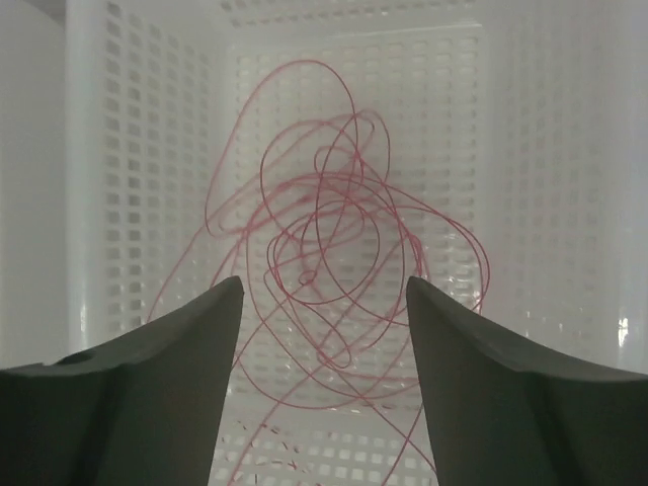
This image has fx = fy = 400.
The surface at (309, 407) nearer to the lens than the surface at (235, 339)? Return a boolean.
False
20 inches — is the surface at (549, 261) closer than that to the camera? Return a boolean.
True
What depth would a depth sensor at the camera report for the surface at (170, 71) in inches?
9.8 inches
With the surface at (611, 113) as zero, what's the depth of the surface at (230, 424) in inches?
5.9 inches
